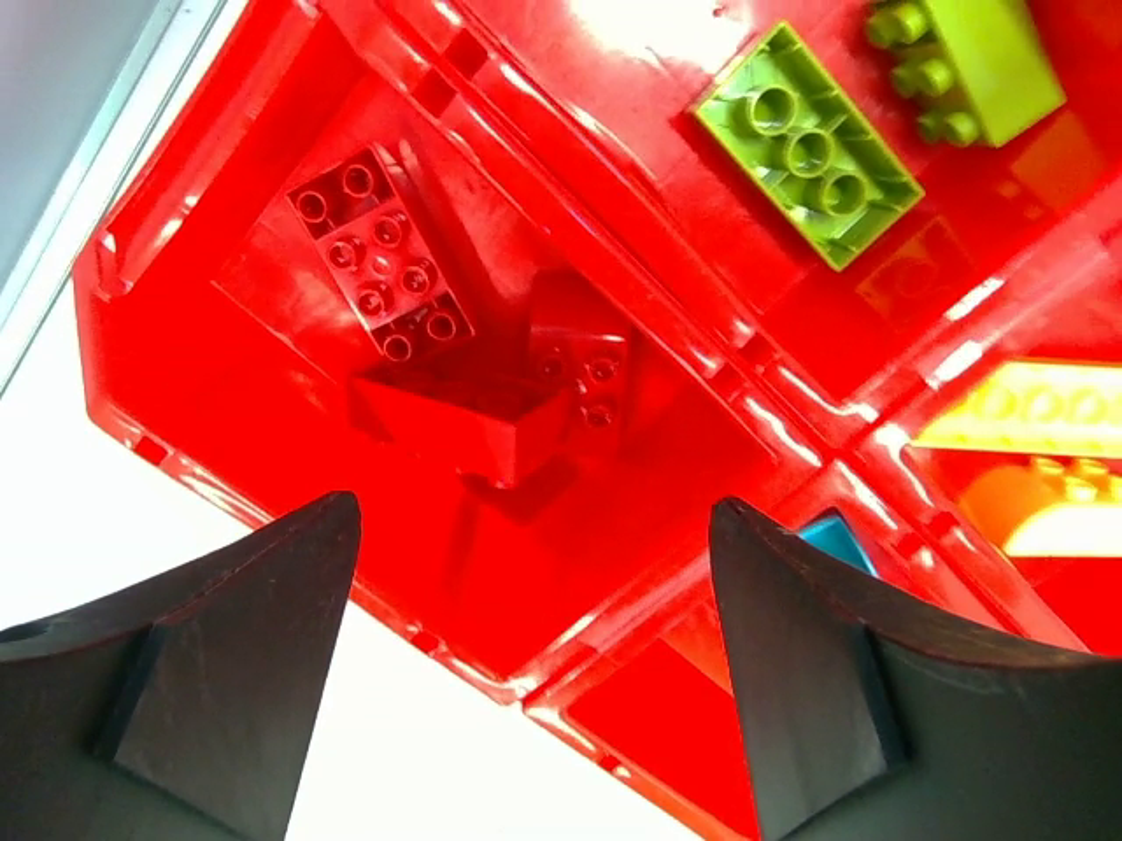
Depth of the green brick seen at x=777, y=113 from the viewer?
189mm.
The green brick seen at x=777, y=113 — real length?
66mm.
